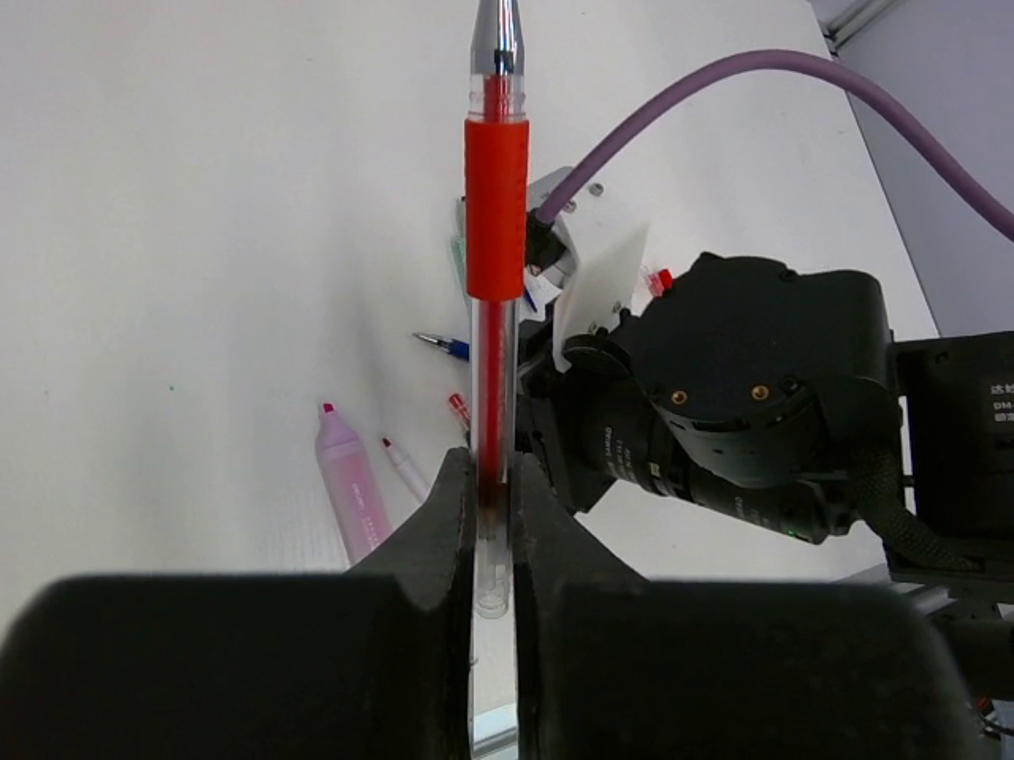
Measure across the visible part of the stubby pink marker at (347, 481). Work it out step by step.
Real size ~ 2.5 cm
Edges: (327, 488), (373, 473)
Apparent size = sqrt((373 - 327)**2 + (488 - 473)**2) = 48 px
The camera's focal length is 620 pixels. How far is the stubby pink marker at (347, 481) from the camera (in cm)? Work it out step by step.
Depth = focal length * real size / apparent size = 620 * 2.5 / 48 = 32.3 cm
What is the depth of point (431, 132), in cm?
44.6
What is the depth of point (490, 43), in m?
0.088
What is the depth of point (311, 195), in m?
0.385
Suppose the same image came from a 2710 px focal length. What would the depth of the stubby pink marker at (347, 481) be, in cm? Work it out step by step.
Depth = focal length * real size / apparent size = 2710 * 2.5 / 48 = 141.1 cm
